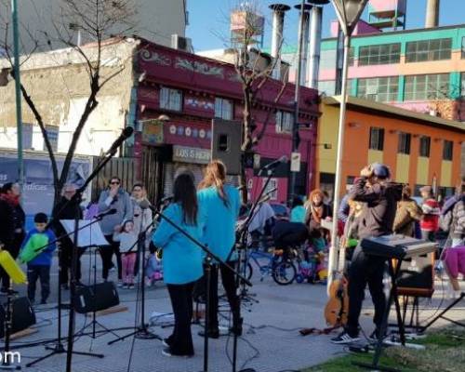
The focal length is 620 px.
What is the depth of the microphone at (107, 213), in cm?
589.5
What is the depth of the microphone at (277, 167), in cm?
732.4
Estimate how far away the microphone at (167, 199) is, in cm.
610.7
